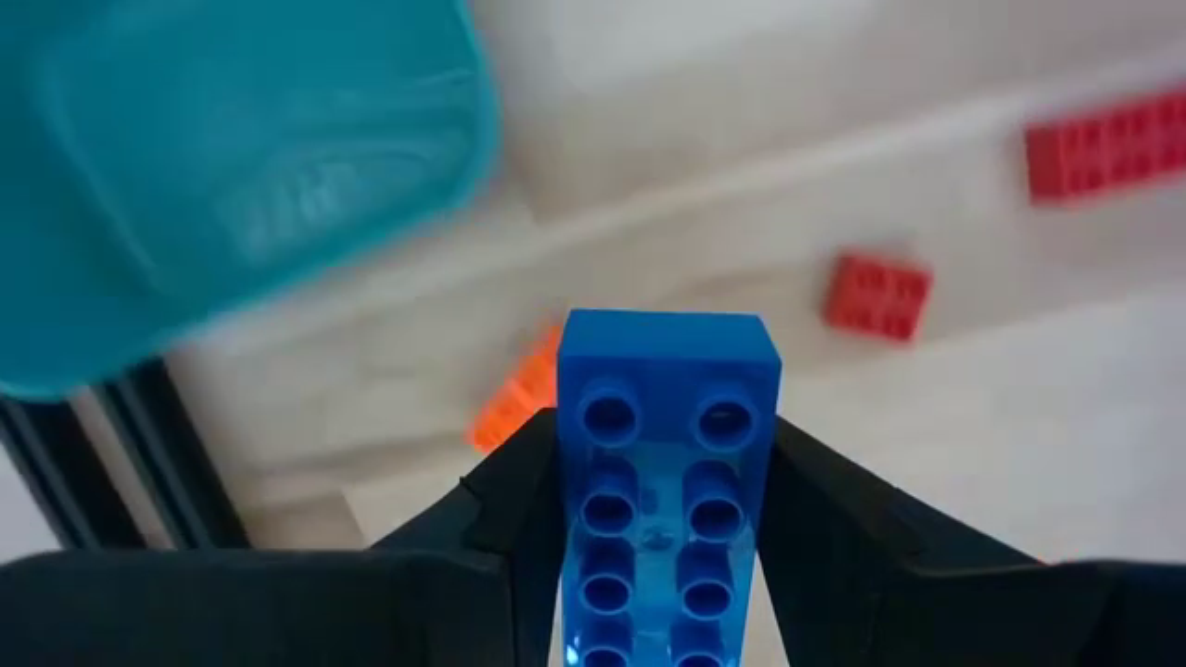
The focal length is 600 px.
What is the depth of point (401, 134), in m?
0.244
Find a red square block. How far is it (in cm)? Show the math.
Pixel: (879, 293)
Edges: (833, 287), (924, 307)
Size in pixels = √((924 - 833)² + (307 - 287)²) = 93 px
Actual size ≈ 3.6 cm
Distance = focal length · actual size / size in pixels = 600 · 3.6 / 93 = 23.2 cm
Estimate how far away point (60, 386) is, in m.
0.203
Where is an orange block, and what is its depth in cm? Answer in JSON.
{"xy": [525, 395], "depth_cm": 25.2}
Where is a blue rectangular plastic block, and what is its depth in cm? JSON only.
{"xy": [664, 373], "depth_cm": 8.4}
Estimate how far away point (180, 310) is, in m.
0.261
